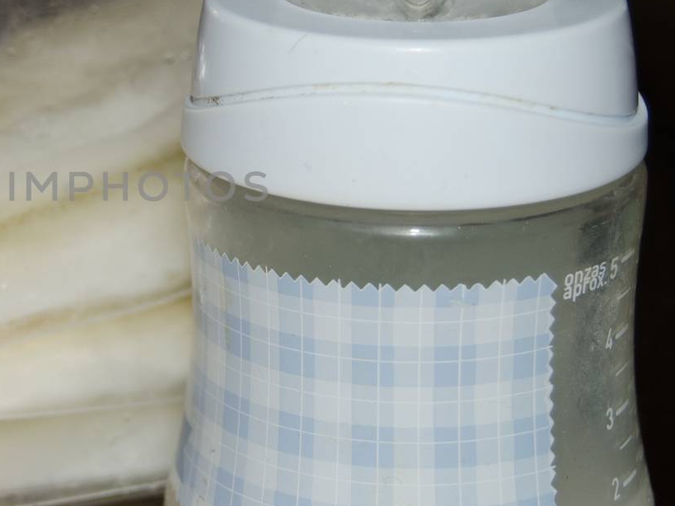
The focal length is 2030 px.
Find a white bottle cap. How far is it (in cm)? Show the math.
Position in the image: (415, 100)
Opposite edges: (190, 100), (645, 108)
Apparent size = sqrt((645 - 190)^2 + (108 - 100)^2) = 455 px
Actual size: about 6.0 cm
Depth = focal length * actual size / apparent size = 2030 * 6.0 / 455 = 26.8 cm
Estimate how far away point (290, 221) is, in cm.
27.6
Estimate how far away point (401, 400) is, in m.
0.276
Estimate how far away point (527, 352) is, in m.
0.275
